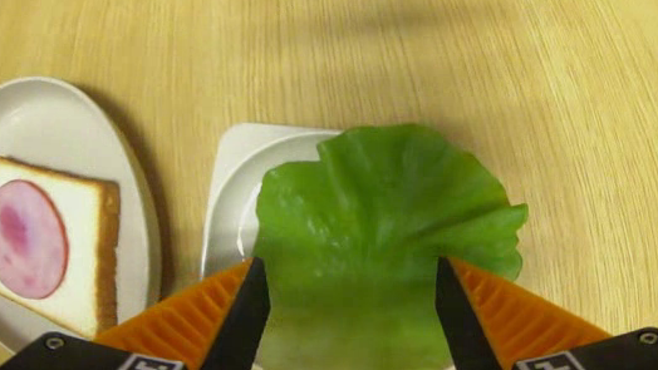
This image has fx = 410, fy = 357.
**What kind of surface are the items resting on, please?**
They are resting on a light surface with a wood-grain look.

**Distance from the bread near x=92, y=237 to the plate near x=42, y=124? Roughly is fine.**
4 in

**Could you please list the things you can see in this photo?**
I can see a green lettuce leaf on a white dish, a slice of bread topped with a round pink slice of what looks like ham on a plate, and the gripper's orange and black fingers.

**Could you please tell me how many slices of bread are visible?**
There is one slice of bread visible.

